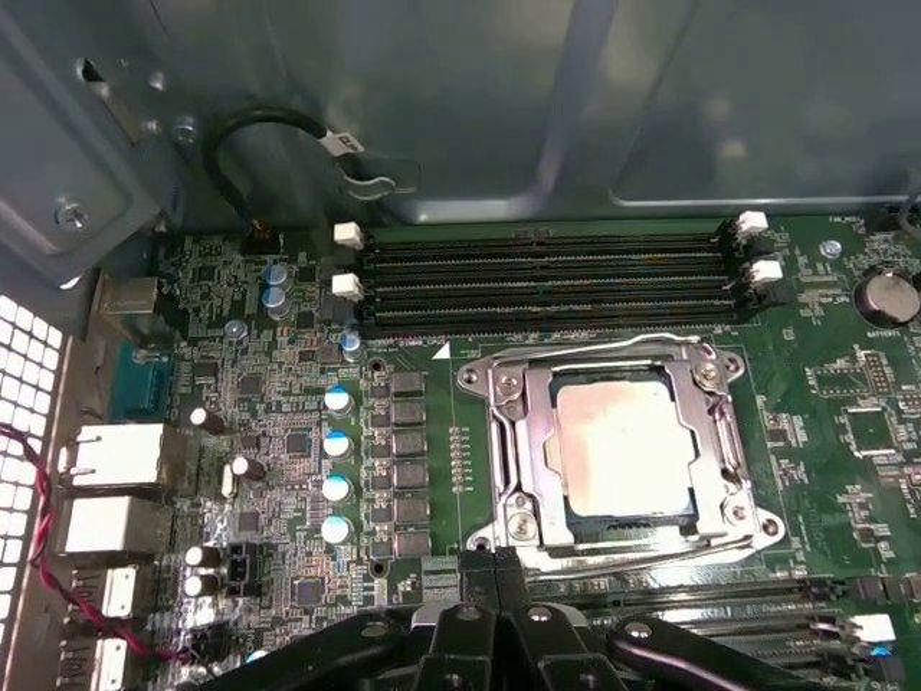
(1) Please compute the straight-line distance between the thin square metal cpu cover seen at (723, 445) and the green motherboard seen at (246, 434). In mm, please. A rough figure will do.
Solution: 158 millimetres.
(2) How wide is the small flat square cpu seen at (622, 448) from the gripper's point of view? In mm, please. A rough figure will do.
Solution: 44 millimetres.
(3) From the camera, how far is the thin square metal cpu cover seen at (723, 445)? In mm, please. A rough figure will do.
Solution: 188 millimetres.
